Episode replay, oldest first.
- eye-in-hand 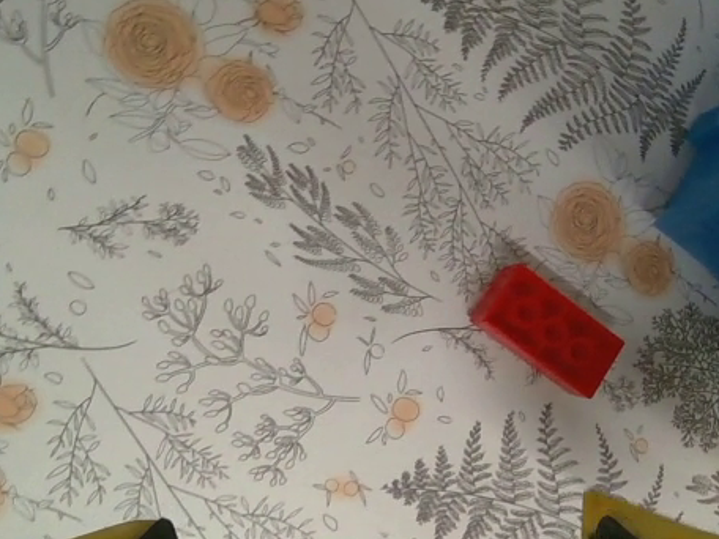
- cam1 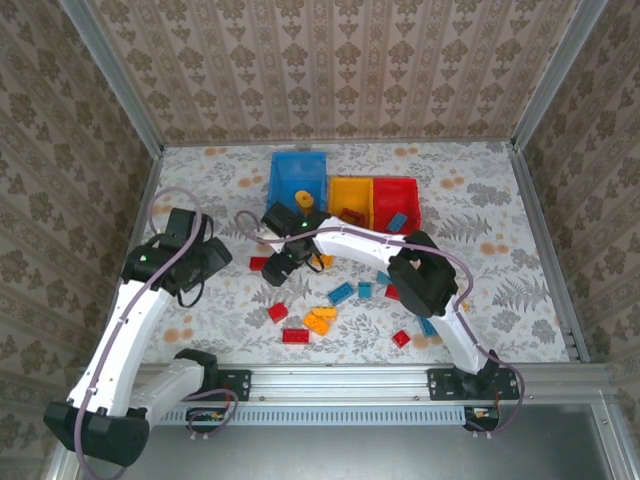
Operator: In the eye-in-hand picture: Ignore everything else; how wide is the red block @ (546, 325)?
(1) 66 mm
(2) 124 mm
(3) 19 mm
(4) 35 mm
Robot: 4
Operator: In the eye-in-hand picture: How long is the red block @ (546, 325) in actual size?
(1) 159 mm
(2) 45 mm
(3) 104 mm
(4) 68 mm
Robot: 4
